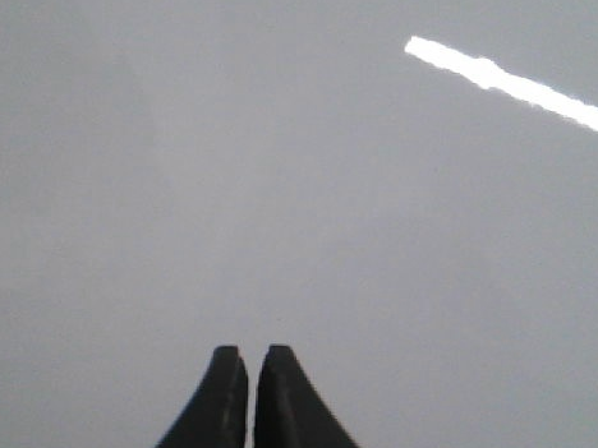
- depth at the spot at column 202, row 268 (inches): 11.8
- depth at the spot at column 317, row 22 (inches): 12.5
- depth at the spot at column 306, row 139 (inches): 12.2
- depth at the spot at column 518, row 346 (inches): 12.1
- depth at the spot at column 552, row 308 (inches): 12.4
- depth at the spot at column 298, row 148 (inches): 12.2
